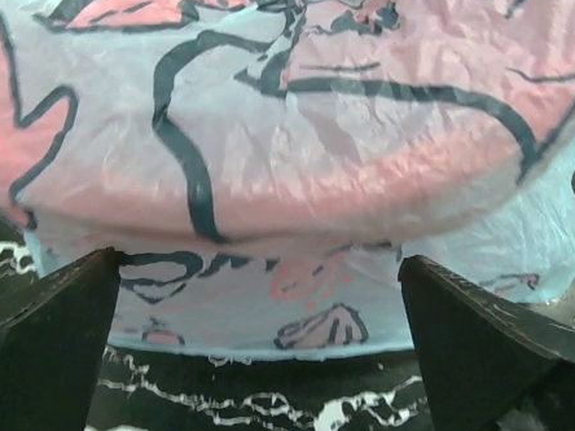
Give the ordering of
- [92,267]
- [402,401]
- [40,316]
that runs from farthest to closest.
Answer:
[402,401]
[92,267]
[40,316]

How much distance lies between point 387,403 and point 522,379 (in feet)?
0.760

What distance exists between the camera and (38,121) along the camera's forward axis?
10.9 centimetres

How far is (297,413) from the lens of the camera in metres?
0.302

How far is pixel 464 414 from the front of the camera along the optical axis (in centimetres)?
10.6

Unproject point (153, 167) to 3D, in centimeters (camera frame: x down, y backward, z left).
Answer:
(-1.0, -10.6, 2.9)

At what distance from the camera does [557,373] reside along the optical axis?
0.076m

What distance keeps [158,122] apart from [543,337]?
85 mm

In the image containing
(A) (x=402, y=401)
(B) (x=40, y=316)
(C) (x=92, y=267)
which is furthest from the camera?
(A) (x=402, y=401)

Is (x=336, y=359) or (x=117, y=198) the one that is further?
(x=336, y=359)

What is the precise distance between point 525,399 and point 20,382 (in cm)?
8.5

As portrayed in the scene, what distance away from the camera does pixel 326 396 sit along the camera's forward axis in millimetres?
304

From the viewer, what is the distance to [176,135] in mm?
108

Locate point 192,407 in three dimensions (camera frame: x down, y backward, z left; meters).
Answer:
(0.117, -0.309, 0.059)

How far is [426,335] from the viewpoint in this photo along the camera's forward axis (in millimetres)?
127

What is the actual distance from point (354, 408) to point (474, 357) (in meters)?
0.216

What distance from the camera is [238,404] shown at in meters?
0.307

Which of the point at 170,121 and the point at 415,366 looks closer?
the point at 170,121

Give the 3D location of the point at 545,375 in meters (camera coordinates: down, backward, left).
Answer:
(0.024, -0.078, -0.039)

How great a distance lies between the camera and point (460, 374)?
10.8cm

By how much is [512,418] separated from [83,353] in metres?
0.088

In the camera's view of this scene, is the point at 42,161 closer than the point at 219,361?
Yes

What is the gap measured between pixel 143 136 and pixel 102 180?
1.3cm
